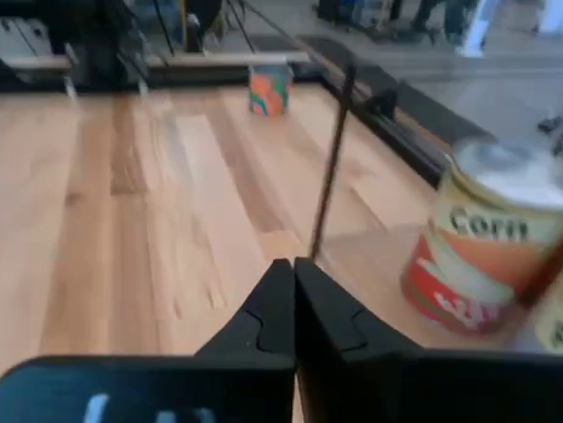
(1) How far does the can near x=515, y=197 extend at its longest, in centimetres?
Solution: I'd put the can near x=515, y=197 at 11.3 centimetres.
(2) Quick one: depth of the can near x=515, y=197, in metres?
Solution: The camera is 0.186 metres from the can near x=515, y=197.
